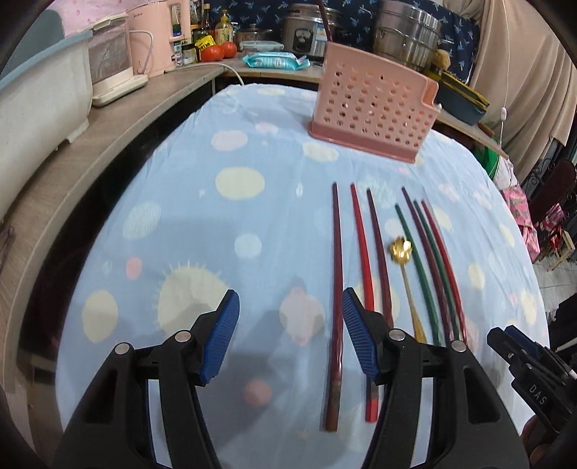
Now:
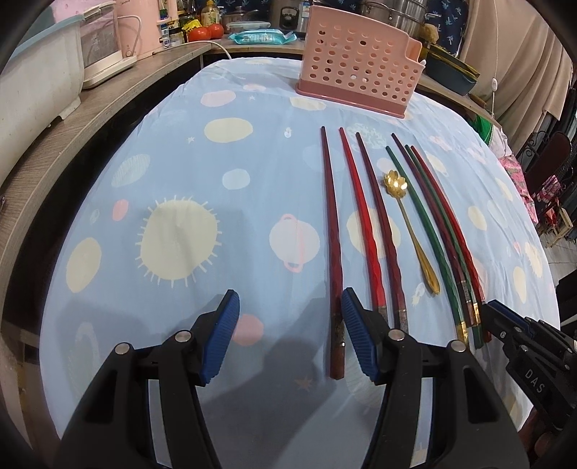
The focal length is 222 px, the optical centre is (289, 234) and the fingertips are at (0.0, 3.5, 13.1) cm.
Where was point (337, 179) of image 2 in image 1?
[345, 247]
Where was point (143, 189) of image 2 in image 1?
[156, 248]
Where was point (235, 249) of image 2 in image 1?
[246, 319]
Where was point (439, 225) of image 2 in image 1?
[438, 289]
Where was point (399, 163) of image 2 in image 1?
[406, 223]
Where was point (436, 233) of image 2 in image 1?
[434, 299]
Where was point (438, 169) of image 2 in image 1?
[444, 225]
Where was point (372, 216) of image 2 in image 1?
[375, 287]
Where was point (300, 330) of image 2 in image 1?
[301, 390]
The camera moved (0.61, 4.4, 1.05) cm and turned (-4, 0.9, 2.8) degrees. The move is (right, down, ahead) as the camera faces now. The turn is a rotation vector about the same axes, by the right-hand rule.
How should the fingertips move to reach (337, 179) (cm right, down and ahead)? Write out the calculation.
Same point in image 1: (345, 247)
Lens distortion: small
With the camera's turn undone = (345, 247) rotated by (4, -0.9, -2.8) degrees = (341, 229)
Shift in y = 229 - 179 = 50 px
Pixels from centre = 229 - 234 = -5 px
Depth = (focal length · move down - pixels from centre · move ahead) / shift = (222 · 4.4 - (-5) · 1.05) / 50 = (976.8 - (-5.25)) / 50 = 982.05 / 50 = 19.6 cm
Right of the camera ≈ 4.4 cm
Down from the camera ≈ -5.0 cm
From the fingertips = (right, down, depth) - fingertips = (4.4, -5.0, 19.6) - (0.0, 3.5, 13.1) = (4.4, -8.5, 6.5) cm
Is that point where the fingertips would close? no
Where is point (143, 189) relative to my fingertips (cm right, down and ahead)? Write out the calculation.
Same point in image 1: (156, 248)
Lens distortion: too large to triangulate
Estimated depth ≈ 16.0 cm
Right of the camera ≈ -12.6 cm
Down from the camera ≈ -3.9 cm
From the fingertips = (right, down, depth) - fingertips = (-12.6, -3.9, 16.0) - (0.0, 3.5, 13.1) = (-12.6, -7.4, 2.9) cm
Is that point where the fingertips would close? no
